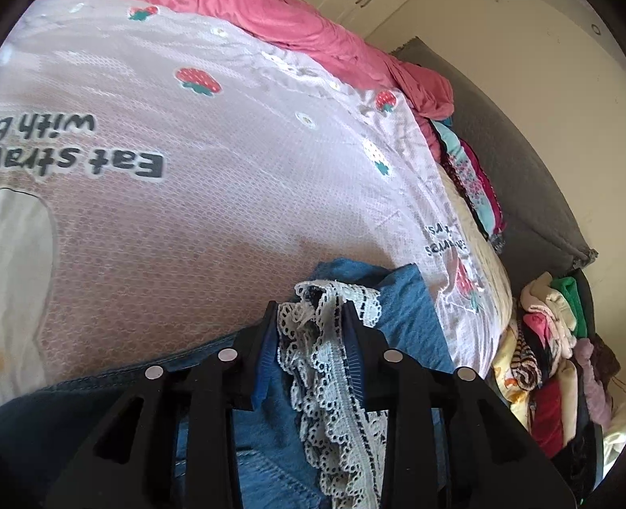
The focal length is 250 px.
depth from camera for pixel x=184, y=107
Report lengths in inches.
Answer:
6.5
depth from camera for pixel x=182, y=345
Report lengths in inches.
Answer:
3.8
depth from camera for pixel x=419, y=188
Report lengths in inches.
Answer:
16.4
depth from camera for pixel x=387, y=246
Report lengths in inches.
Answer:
10.6
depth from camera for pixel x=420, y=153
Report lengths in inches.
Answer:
20.0
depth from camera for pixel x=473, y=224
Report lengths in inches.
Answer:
32.9
